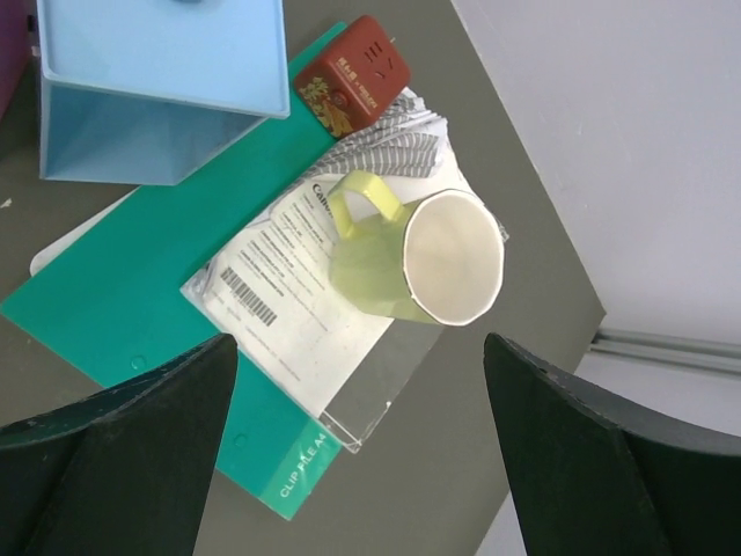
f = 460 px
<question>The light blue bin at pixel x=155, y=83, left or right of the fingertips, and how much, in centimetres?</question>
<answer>6.2 centimetres left</answer>
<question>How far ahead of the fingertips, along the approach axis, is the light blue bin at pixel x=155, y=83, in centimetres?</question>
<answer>5.4 centimetres</answer>
